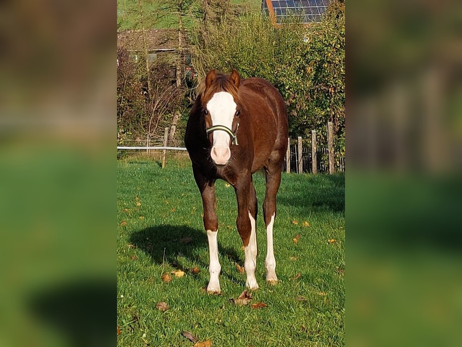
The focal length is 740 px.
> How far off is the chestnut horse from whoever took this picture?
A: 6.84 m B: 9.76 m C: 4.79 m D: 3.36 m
C
